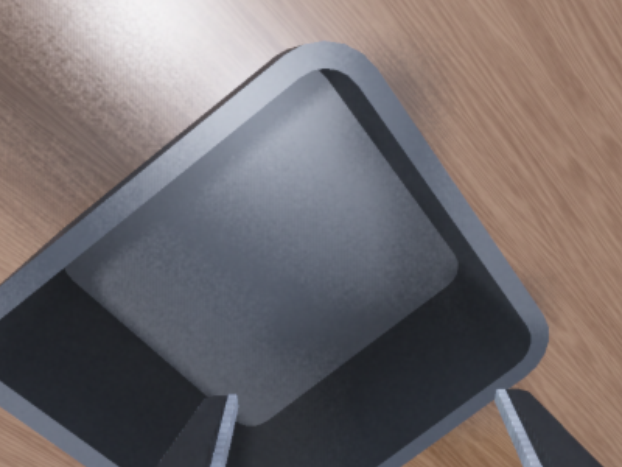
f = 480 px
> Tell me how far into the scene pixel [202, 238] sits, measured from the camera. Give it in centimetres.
The distance from the camera to pixel [202, 238] is 23.6 centimetres.
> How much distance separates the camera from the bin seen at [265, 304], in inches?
The bin seen at [265, 304] sits 9.9 inches from the camera.
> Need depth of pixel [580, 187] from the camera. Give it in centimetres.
From the viewpoint of this photo, pixel [580, 187] is 25.3 centimetres away.
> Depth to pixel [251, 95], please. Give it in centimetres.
Looking through the camera, pixel [251, 95] is about 14.5 centimetres away.
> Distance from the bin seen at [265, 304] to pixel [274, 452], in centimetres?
Going straight from pixel [274, 452] to the bin seen at [265, 304] covers 7.7 centimetres.
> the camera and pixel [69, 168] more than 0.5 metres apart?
No
